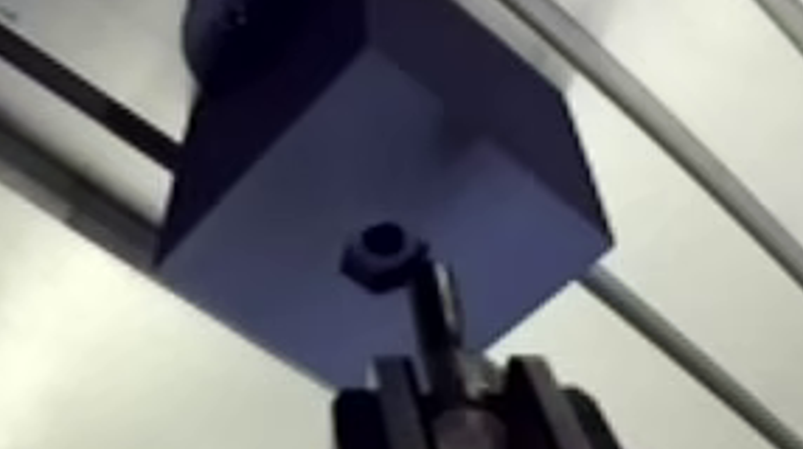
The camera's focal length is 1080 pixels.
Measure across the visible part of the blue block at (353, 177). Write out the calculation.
Physical span ≈ 11.0 cm
Opposite edges: (186, 37), (521, 319)
Apparent span = √((521 - 186)² + (319 - 37)²) = 438 px
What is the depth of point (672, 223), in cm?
30.9
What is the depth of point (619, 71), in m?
0.286
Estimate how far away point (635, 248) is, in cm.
31.6
